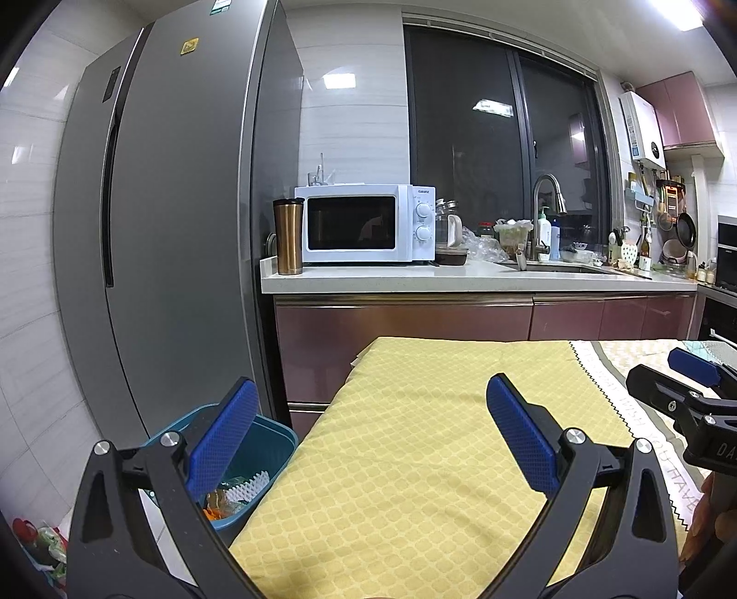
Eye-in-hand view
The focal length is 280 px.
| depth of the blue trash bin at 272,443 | 13.7 inches |
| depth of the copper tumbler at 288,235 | 28.1 inches |
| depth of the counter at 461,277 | 28.0 inches |
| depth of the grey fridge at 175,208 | 20.3 inches |
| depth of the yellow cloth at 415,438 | 10.0 inches |
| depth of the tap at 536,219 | 45.8 inches |
